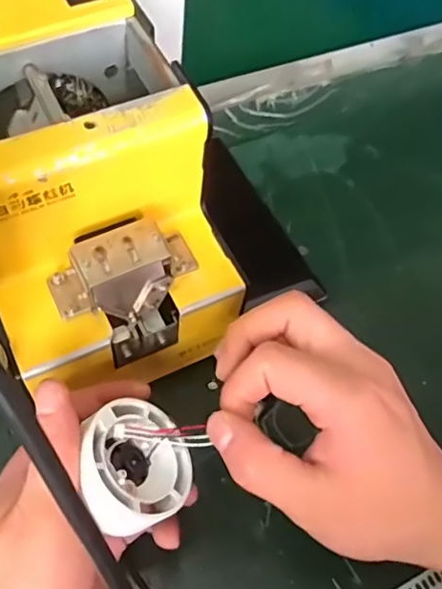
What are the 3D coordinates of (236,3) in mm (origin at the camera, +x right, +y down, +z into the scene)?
(22, -510, 1040)

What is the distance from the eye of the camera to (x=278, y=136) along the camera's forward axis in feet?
1.53

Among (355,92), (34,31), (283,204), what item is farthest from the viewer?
(355,92)

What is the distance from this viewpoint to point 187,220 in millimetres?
310

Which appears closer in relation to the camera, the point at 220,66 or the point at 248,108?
the point at 248,108

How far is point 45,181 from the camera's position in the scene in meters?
0.25

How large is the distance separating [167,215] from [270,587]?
8.03 inches

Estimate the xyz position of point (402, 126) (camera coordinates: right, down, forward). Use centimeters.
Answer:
(14.4, -13.4, 48.0)

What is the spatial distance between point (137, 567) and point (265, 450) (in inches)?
4.59

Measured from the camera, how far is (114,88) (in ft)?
1.09

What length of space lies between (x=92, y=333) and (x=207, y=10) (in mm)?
961

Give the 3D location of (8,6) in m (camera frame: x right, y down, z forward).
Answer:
(-0.107, -0.143, 0.287)

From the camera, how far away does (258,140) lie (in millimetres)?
463

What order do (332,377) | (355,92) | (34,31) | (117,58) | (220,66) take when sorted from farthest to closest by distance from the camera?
1. (220,66)
2. (355,92)
3. (117,58)
4. (34,31)
5. (332,377)

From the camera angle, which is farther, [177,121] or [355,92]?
[355,92]

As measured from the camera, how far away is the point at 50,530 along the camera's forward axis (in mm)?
216

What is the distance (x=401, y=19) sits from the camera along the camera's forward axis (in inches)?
33.44

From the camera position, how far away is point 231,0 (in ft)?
3.42

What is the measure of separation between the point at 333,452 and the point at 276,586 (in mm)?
114

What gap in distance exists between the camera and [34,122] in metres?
0.30

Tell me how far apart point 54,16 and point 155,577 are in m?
0.29

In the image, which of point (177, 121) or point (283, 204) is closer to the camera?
point (177, 121)

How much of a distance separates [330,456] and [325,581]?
0.11 m
